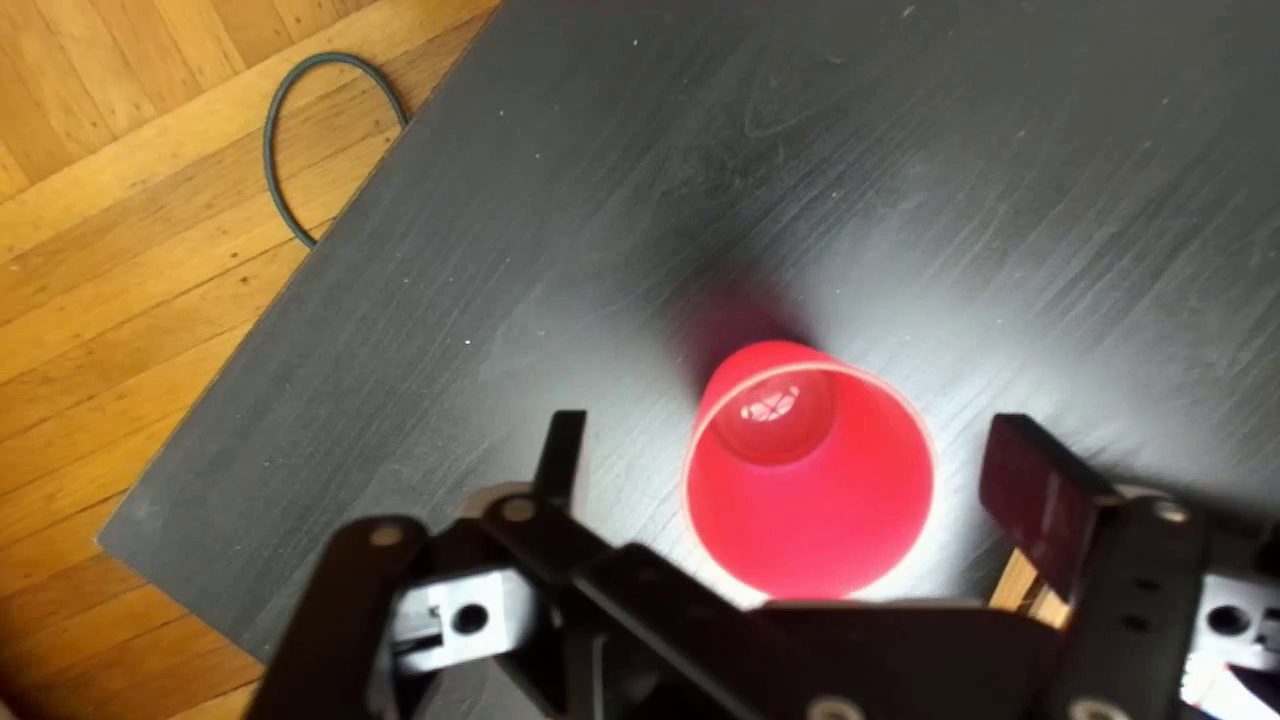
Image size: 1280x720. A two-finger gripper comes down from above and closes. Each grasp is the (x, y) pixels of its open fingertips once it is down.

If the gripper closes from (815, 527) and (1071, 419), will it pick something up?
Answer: No

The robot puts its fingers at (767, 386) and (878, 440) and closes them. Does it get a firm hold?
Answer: No

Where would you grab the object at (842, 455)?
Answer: [[671, 514], [921, 404]]

